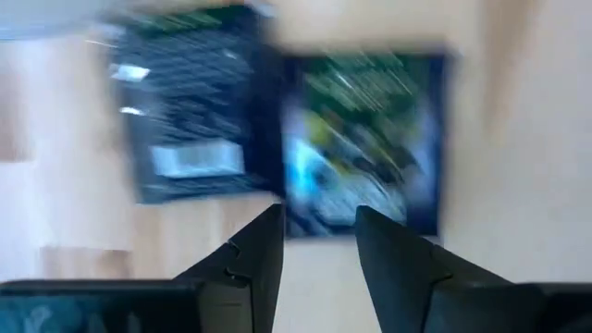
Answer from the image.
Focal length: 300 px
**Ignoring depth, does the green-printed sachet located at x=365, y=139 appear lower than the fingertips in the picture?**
no

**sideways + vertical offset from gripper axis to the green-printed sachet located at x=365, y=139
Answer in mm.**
right by 17 millimeters, up by 26 millimeters

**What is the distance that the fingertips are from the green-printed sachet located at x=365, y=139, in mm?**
approx 37 millimeters

